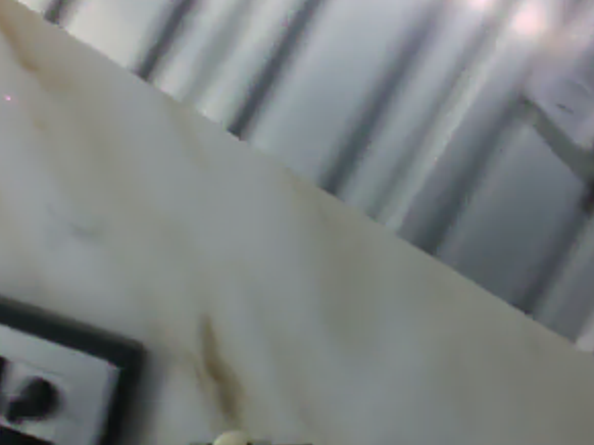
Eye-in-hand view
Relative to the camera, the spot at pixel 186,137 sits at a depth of 33.7 cm.
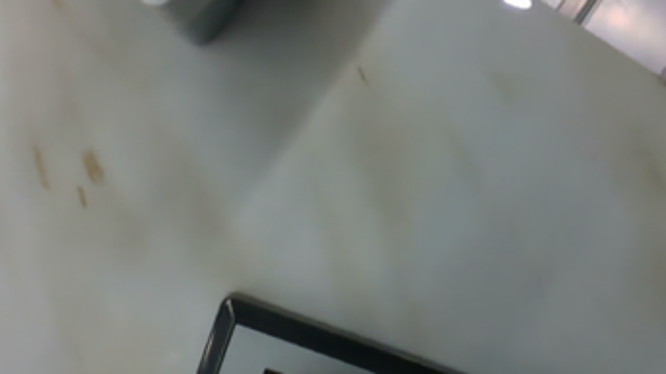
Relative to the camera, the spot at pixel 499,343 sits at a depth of 28.9 cm.
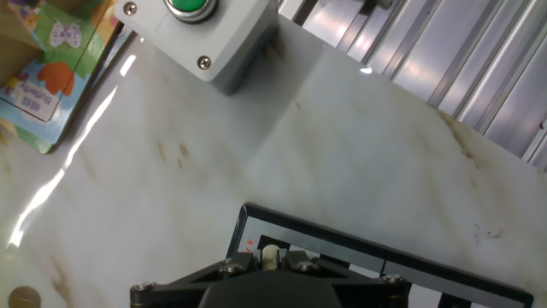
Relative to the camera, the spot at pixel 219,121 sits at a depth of 29.5 cm.
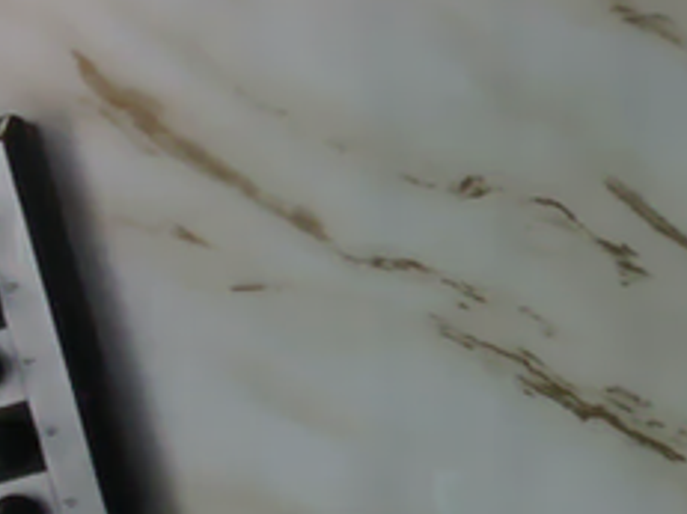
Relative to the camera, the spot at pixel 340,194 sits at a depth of 42.9 cm.
